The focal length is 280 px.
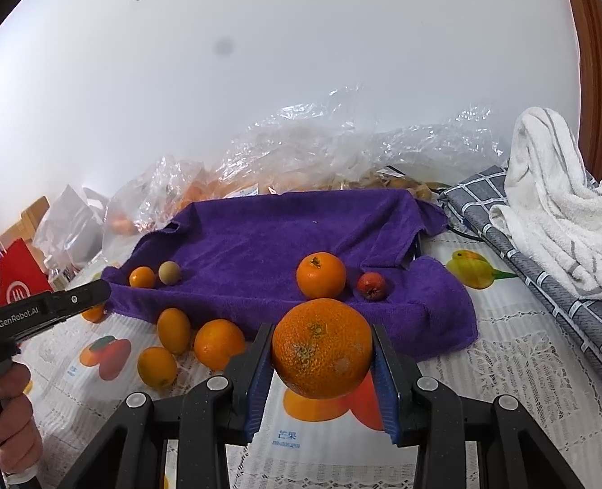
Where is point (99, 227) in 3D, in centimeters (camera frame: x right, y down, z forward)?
(-49.0, -4.9, 54.4)

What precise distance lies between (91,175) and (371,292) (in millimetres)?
769

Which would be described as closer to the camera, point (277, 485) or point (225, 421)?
point (225, 421)

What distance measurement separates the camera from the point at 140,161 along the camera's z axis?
535 mm

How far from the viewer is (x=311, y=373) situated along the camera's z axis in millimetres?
89

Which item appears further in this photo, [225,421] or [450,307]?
[450,307]

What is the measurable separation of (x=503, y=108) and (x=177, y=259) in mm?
553

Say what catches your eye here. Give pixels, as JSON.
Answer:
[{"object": "white towel", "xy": [577, 224]}, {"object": "grey checked cloth", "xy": [587, 314]}]

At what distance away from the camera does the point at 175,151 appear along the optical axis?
1.656ft

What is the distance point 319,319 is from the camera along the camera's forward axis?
0.100 m

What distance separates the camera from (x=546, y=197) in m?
0.189

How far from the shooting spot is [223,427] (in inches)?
2.45

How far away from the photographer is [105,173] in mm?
572

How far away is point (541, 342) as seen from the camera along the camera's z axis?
142mm

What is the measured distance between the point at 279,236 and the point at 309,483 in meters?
0.271

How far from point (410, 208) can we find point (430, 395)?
253 mm

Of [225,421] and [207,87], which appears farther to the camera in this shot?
[207,87]

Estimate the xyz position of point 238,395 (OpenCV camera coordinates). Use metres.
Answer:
(-0.019, 0.043, 0.070)
